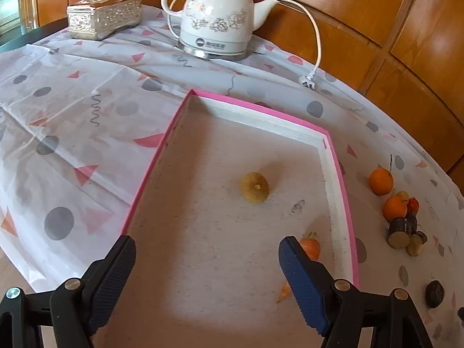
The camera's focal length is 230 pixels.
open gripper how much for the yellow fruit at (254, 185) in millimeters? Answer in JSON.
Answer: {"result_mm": 25}
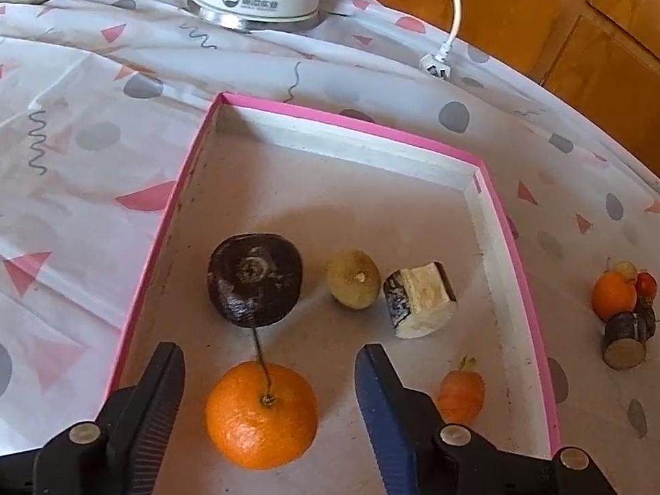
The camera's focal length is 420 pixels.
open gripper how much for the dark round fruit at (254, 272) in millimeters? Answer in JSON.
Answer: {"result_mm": 40}
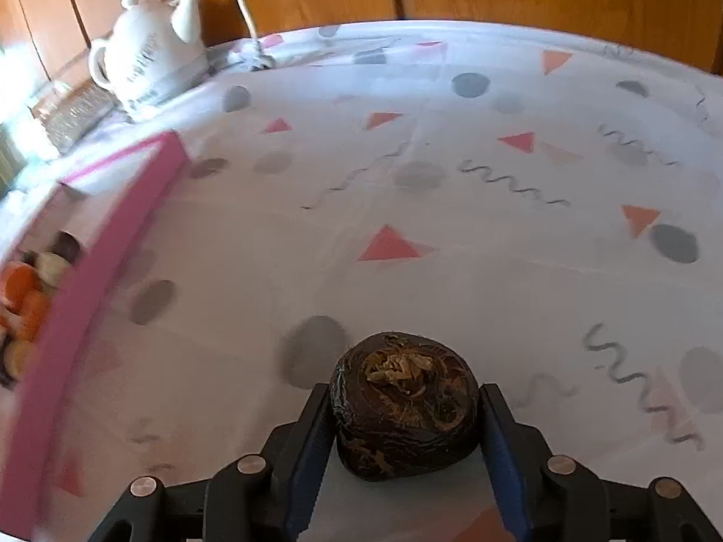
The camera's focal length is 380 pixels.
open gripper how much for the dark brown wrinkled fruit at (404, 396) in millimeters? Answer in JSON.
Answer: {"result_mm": 42}
